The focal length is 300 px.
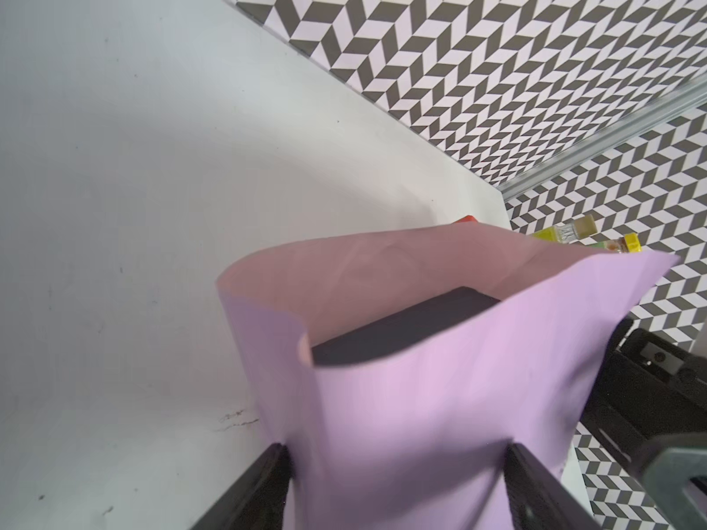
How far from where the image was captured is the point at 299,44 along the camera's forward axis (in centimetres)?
33.5

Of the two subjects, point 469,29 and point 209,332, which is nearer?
point 209,332

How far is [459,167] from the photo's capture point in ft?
1.889

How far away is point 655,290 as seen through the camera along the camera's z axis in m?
0.510

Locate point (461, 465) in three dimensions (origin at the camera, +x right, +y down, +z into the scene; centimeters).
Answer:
(3.1, 5.4, 7.9)

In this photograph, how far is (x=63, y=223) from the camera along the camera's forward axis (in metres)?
0.153

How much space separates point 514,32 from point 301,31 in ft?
0.831

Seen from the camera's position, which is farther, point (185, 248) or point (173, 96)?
point (173, 96)

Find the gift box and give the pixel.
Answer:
[393,330]

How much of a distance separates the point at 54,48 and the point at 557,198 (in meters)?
0.779

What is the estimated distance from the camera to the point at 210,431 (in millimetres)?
158

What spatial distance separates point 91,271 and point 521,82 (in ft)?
1.732

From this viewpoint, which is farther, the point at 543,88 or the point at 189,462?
the point at 543,88

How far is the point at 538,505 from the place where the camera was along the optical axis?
0.061 m

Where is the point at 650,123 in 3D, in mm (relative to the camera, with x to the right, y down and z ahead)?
(566, -255, 519)

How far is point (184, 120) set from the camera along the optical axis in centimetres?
21.4

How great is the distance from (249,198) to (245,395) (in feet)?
0.416

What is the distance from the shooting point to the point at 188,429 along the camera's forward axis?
0.500 feet
